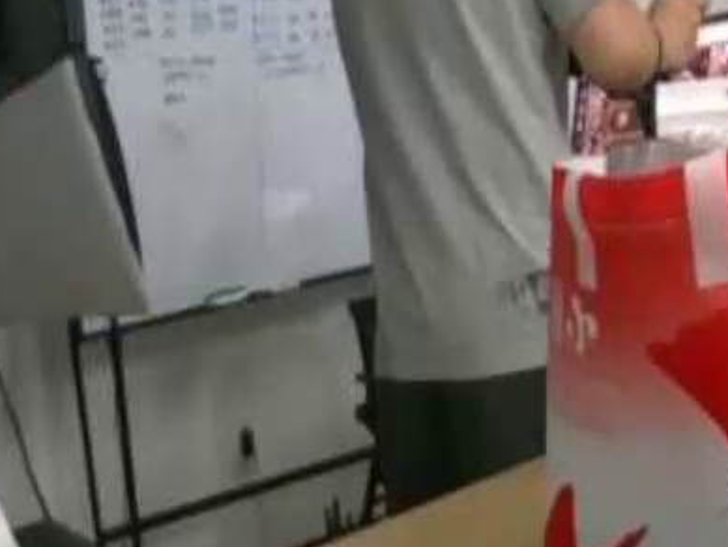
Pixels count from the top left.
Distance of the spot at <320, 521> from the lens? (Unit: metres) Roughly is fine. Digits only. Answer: 3.3
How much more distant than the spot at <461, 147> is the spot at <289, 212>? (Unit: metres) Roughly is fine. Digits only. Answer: 1.7
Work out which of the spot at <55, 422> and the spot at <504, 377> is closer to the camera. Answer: spot at <504, 377>
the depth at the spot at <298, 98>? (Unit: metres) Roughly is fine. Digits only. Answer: 3.1
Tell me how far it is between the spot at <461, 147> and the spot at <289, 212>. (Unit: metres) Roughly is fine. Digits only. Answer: 1.8
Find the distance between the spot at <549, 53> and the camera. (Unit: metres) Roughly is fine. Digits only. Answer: 1.4
